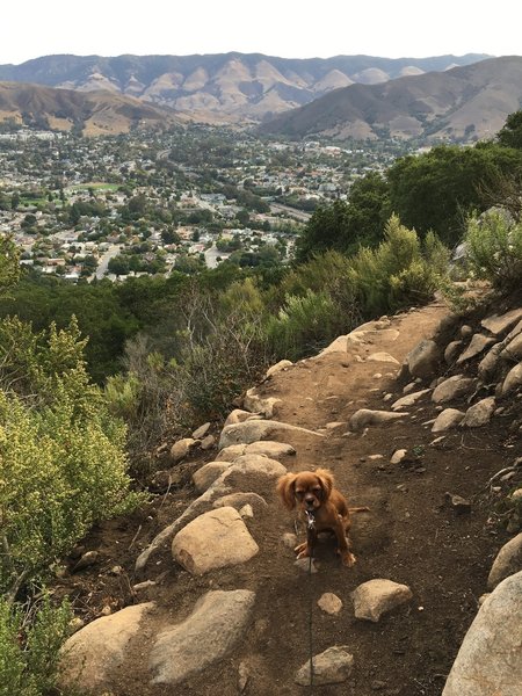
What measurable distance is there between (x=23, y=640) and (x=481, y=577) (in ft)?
8.97

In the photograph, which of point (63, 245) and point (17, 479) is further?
point (63, 245)

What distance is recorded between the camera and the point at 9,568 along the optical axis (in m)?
4.17

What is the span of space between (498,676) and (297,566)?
1615 mm

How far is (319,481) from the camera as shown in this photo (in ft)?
11.8

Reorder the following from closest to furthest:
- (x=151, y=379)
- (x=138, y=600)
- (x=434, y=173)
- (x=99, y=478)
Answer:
(x=138, y=600) → (x=99, y=478) → (x=151, y=379) → (x=434, y=173)

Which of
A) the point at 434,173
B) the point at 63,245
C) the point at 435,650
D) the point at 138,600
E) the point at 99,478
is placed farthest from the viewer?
the point at 63,245

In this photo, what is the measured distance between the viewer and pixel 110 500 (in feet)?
16.9

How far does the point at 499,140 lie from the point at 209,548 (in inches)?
1259

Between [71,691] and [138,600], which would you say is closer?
[71,691]

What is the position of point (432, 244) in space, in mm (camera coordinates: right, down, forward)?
(3413, -2071, 11602)

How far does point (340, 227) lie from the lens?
1043 inches

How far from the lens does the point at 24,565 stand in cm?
433

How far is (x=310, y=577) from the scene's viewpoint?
3562 mm

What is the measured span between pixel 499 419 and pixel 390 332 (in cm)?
437

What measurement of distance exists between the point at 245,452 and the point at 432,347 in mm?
2534

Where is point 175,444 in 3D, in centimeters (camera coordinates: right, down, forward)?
(-102, 115, 693)

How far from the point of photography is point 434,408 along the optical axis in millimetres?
5543

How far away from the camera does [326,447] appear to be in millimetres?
5594

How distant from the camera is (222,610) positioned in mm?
3473

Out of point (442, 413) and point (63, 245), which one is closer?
point (442, 413)

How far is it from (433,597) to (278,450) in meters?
2.44

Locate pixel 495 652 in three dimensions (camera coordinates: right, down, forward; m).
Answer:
(0.98, 1.27, 2.43)
